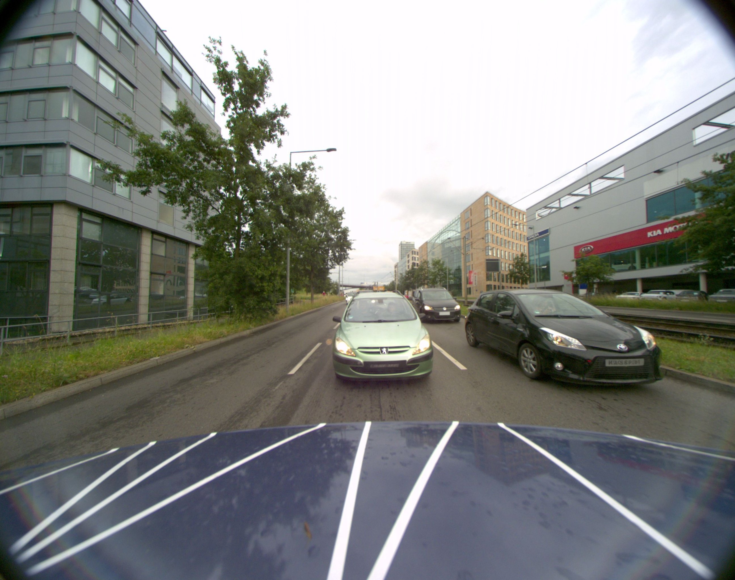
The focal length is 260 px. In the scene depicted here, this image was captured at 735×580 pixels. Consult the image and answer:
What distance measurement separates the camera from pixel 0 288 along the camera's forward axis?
17.5 m

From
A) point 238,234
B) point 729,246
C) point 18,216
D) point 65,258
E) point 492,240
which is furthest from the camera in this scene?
point 492,240

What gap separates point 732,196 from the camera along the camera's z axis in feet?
52.1

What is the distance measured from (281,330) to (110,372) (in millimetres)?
6619

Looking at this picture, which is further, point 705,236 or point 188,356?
point 705,236

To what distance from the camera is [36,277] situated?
1574 centimetres

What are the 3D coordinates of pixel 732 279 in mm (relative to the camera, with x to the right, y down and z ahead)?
(47257, -1727, 33513)

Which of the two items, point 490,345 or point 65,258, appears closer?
point 490,345

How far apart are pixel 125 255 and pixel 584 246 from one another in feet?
184

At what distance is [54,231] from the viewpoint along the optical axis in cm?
1837

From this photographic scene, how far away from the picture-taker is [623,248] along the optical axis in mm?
34452

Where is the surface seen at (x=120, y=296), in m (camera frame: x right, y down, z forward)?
(-17.86, 0.25, 18.56)

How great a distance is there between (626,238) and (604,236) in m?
3.35

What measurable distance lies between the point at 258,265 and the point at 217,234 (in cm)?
194

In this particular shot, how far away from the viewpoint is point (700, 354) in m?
5.49

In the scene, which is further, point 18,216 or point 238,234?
point 18,216

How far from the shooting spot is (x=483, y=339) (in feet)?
19.4

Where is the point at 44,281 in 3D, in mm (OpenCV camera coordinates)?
(-19751, -684, 15710)

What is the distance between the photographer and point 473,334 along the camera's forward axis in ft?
21.7

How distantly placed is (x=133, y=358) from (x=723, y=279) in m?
59.7

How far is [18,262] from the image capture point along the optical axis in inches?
598

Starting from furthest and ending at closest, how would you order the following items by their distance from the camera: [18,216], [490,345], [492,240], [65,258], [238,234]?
1. [492,240]
2. [18,216]
3. [65,258]
4. [238,234]
5. [490,345]

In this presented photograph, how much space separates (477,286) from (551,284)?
27350 mm
